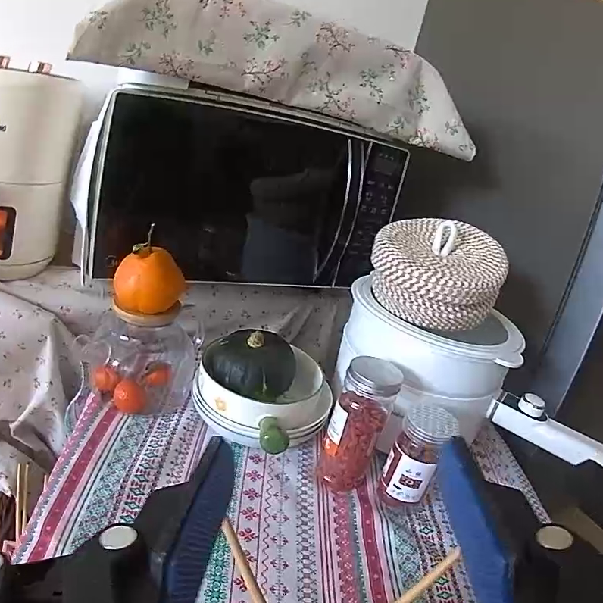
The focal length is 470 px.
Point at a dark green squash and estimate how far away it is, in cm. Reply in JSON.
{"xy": [249, 362], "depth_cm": 53.0}
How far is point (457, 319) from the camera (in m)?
0.509
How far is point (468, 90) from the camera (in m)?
0.809
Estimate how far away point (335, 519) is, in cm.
47.1
